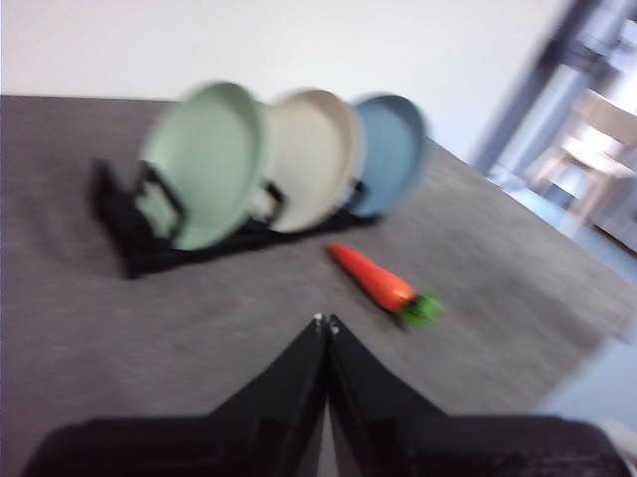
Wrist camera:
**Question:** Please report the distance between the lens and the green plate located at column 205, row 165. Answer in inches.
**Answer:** Approx. 21.2 in

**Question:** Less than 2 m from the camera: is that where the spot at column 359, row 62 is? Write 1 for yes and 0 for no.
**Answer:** 1

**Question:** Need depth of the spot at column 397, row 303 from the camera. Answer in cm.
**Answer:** Approx. 54.8 cm

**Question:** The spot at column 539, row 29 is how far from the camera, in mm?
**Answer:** Approx. 1464 mm

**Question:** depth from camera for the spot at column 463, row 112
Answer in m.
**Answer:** Approx. 1.516 m

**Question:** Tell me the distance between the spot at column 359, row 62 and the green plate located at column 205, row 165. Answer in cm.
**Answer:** Approx. 68.1 cm

